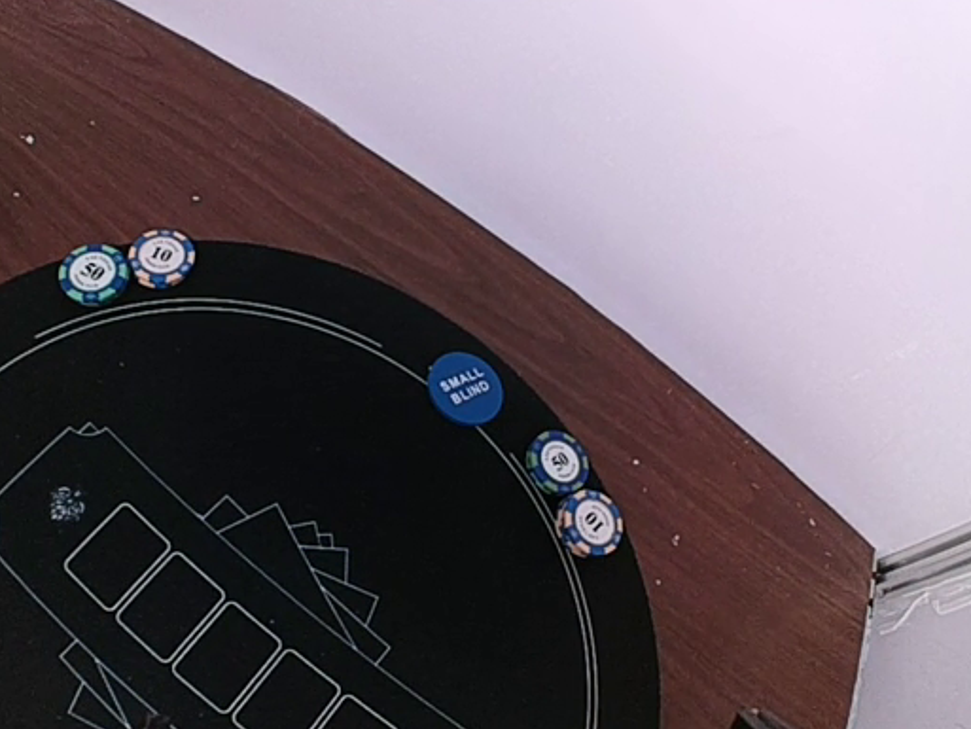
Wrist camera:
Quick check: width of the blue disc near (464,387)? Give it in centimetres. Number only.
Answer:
4.7
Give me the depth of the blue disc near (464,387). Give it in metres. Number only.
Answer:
0.387
